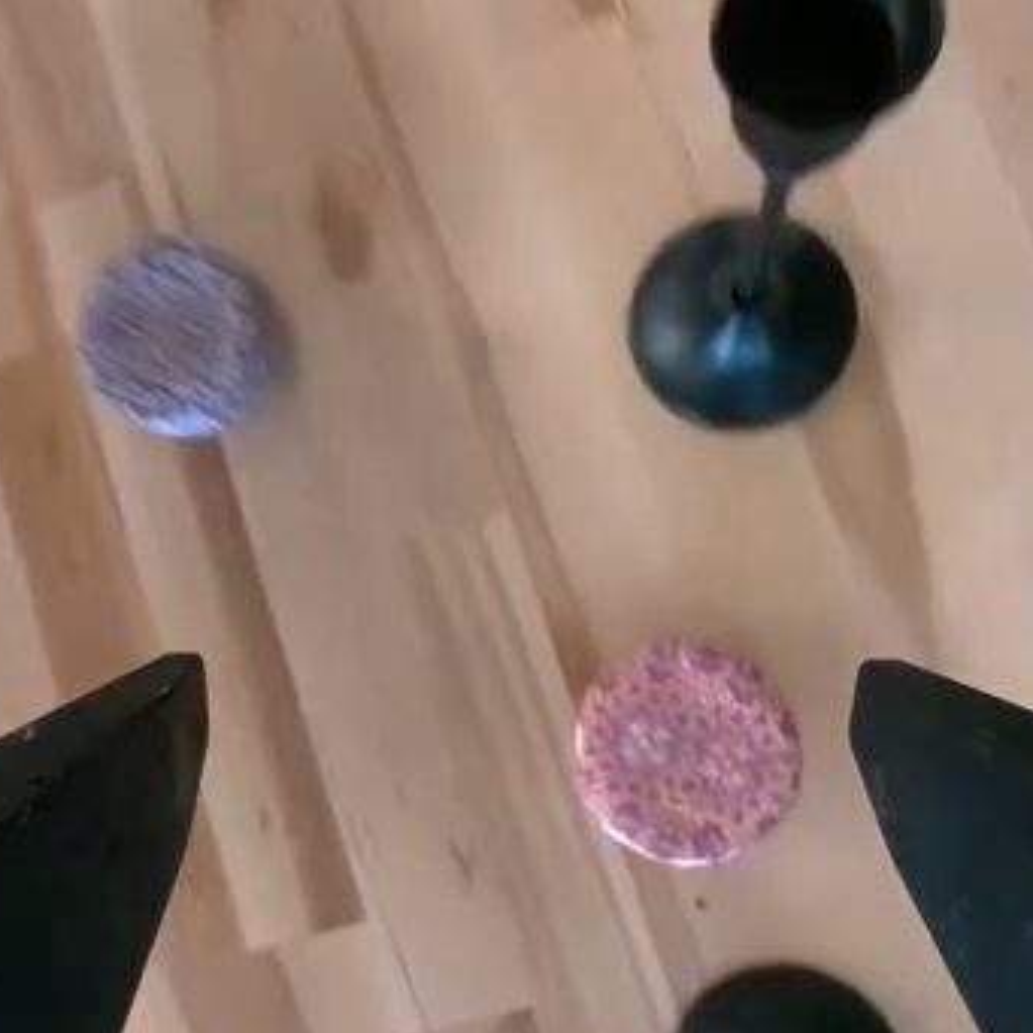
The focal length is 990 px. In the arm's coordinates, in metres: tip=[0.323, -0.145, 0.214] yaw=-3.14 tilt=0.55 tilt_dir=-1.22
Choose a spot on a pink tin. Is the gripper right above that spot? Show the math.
Pink tin: at (686, 749)
Spot straight below the gripper: (611, 716)
Offset right in the picture: about 0.020 m
Offset up in the picture: about -0.009 m
Picture right, in the arm's axes = (cos(yaw), sin(yaw)) = (cos(-3.14), sin(-3.14)) = (-1.000, -0.002)
Picture up, in the arm's axes = (-sin(yaw), cos(yaw)) = (0.002, -1.000)
Move = offset right * picture right + offset up * picture up = 0.020 * (-1.000, -0.002) + (-0.009) * (0.002, -1.000) = (-0.020, 0.009) m
New position = tip + move = (0.323, -0.145) + (-0.020, 0.009) = (0.303, -0.136) m
Length of the move = sqrt((-0.020)^2 + 0.009^2) = 0.022 m
Lined up (within 0.02 m)? 0.022 >= 0.02, so no
